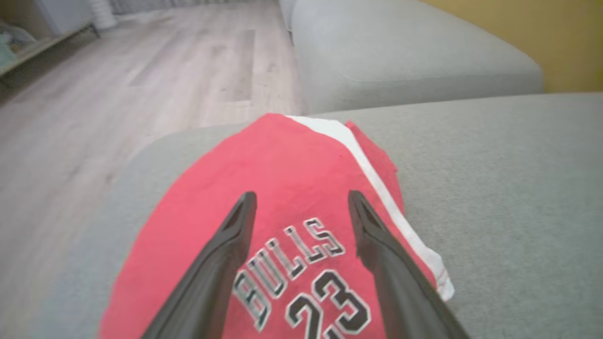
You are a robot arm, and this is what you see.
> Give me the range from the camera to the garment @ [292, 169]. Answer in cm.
15.2 centimetres
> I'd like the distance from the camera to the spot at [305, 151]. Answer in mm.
165 millimetres
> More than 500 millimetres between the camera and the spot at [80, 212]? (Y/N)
Y
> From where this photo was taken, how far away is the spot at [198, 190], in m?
0.168 metres
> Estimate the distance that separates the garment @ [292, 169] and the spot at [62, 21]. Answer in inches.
102.6 inches
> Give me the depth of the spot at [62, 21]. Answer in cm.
159.7 centimetres
